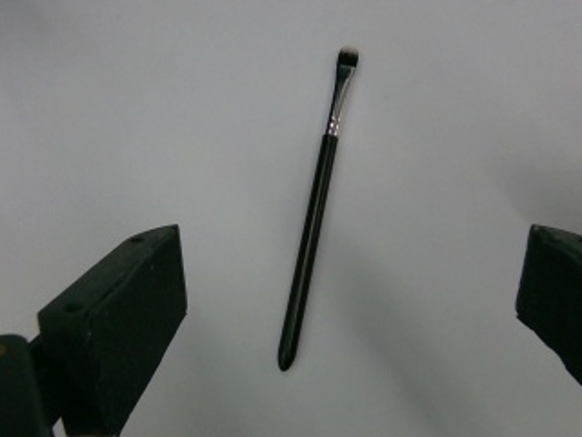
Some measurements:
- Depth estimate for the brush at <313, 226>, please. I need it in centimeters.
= 17.0
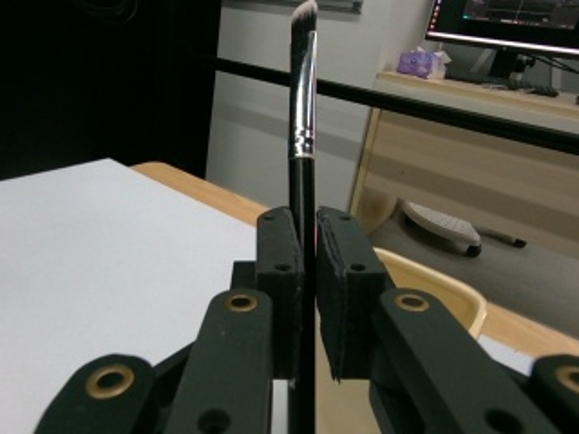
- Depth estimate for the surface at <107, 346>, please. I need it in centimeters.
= 28.9
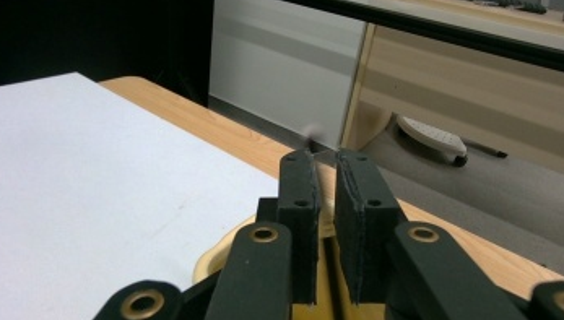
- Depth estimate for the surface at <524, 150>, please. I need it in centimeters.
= 113.7
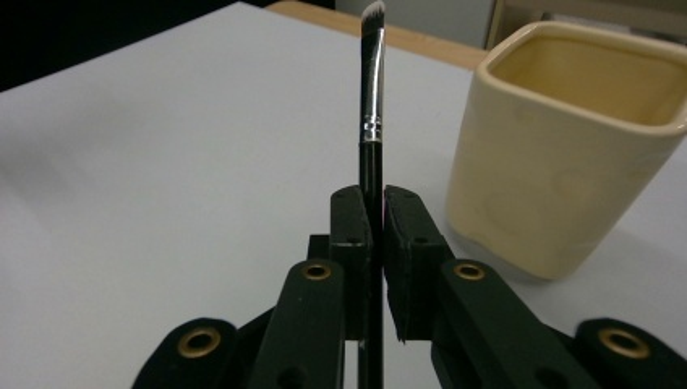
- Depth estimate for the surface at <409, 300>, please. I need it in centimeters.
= 7.6
